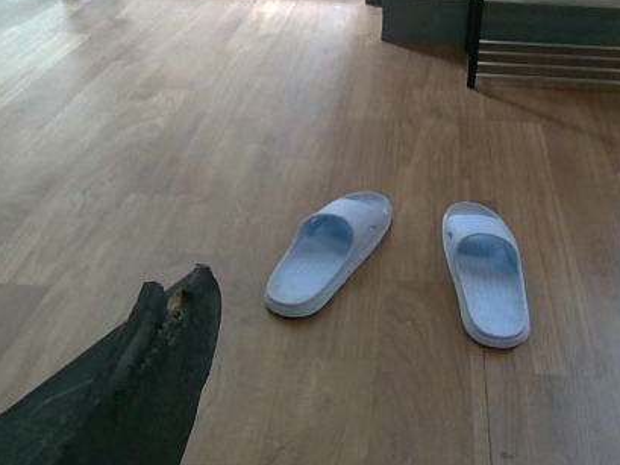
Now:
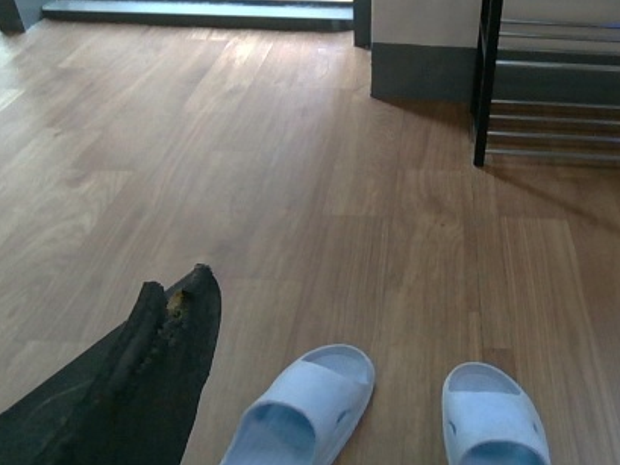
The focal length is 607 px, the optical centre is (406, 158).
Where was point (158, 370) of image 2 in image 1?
on the gripper
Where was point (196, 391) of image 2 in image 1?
on the gripper
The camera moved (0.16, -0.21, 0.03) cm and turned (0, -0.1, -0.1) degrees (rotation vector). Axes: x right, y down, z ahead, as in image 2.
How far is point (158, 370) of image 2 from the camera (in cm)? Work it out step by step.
Match in image 1: it moves with the camera, so can't triangulate
Depth ≈ 7.8 cm
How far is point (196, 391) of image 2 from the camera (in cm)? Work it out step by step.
Match in image 1: it moves with the camera, so can't triangulate
Depth ≈ 9.1 cm
